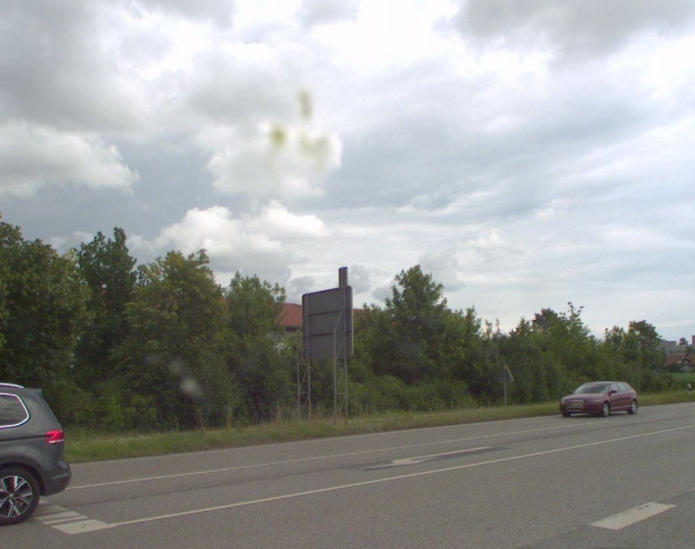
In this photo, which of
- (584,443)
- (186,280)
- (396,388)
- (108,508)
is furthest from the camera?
(396,388)

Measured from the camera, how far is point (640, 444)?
14036 mm

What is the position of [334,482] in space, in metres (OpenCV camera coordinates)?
(-0.23, 3.18, 9.17)

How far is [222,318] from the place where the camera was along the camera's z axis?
26.2 meters

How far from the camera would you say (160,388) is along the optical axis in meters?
22.6

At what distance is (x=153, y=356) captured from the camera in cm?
2473

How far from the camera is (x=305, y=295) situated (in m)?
22.5

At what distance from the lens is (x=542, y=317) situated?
58.6 metres

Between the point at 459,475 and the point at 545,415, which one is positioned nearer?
the point at 459,475

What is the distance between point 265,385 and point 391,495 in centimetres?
1785

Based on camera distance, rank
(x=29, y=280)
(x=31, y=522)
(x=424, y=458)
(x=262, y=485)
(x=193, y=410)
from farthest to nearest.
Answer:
(x=193, y=410), (x=29, y=280), (x=424, y=458), (x=262, y=485), (x=31, y=522)

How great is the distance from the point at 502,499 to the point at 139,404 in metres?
17.8

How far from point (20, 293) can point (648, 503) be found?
61.5 ft

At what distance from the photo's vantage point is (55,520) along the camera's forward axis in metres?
6.60

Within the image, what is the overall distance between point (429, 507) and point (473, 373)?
3167 centimetres

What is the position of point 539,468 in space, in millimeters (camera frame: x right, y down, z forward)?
(3265, 3313, 10509)

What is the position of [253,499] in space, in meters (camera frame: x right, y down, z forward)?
(-1.29, 2.98, 7.83)

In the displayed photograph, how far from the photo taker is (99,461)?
1295 cm

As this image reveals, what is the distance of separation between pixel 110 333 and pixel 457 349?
64.7 ft

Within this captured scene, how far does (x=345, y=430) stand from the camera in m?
18.8

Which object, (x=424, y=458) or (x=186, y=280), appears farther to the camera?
(x=186, y=280)

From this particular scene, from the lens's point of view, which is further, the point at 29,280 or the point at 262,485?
the point at 29,280

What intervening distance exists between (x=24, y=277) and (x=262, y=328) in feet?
42.2
